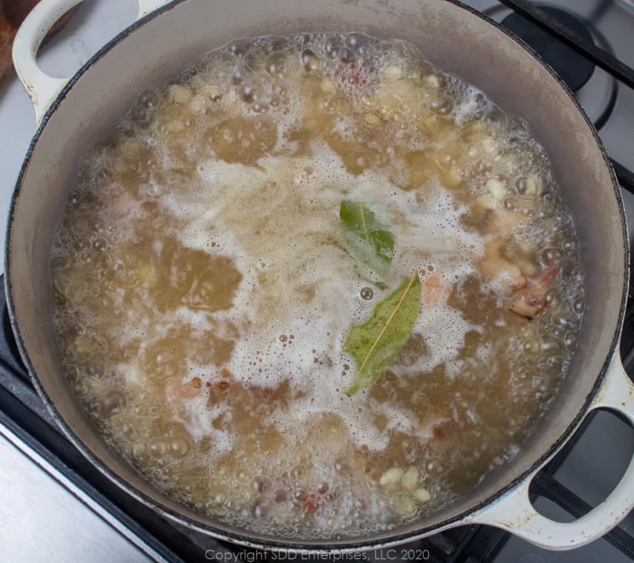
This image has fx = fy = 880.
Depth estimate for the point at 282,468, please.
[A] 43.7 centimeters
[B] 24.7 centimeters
A
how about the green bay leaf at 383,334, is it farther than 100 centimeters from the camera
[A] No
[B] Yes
A
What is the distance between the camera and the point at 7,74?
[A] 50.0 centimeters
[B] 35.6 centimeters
A
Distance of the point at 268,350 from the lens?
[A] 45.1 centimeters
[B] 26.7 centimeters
A
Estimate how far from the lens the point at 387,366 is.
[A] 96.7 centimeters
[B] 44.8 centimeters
B
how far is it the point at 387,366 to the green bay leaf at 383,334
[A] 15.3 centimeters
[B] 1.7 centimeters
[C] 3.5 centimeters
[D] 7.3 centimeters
B
